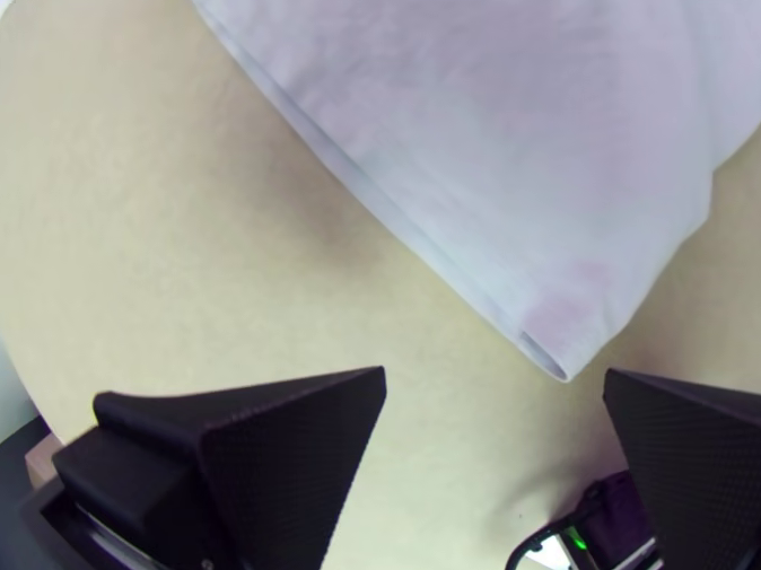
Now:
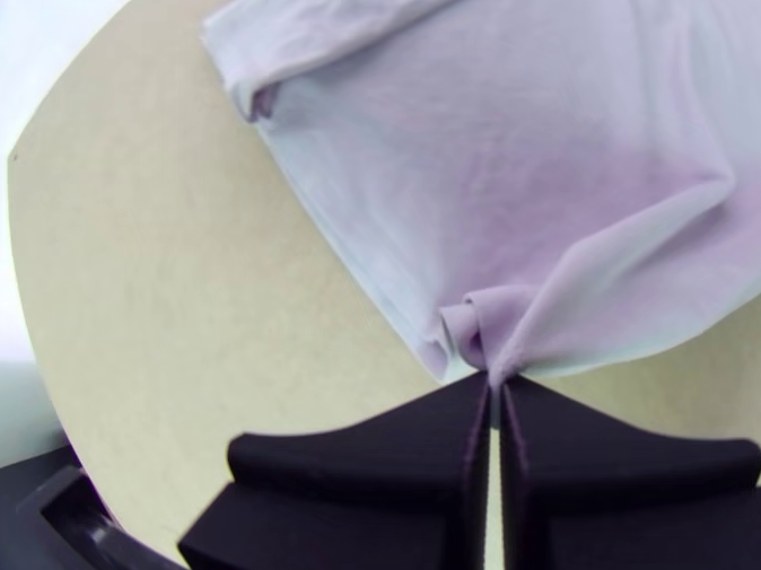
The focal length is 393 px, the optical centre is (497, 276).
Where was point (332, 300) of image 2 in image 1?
[229, 107]
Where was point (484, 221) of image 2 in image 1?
[398, 7]
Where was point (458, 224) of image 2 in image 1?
[369, 11]
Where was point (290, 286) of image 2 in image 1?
[189, 102]
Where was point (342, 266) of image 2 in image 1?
[242, 71]
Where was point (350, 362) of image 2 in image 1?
[243, 171]
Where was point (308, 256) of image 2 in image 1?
[209, 69]
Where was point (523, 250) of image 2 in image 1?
[441, 30]
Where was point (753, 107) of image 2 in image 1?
out of view
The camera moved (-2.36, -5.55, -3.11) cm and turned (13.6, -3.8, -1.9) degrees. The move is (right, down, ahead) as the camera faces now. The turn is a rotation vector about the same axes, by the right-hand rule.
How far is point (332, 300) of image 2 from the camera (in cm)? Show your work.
Match in image 1: (229, 107)
Lens distortion: too large to triangulate
Estimated depth ≈ 17.8 cm
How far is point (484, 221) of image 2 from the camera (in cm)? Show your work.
Match in image 1: (398, 7)
Lens distortion: too large to triangulate
Estimated depth ≈ 19.4 cm
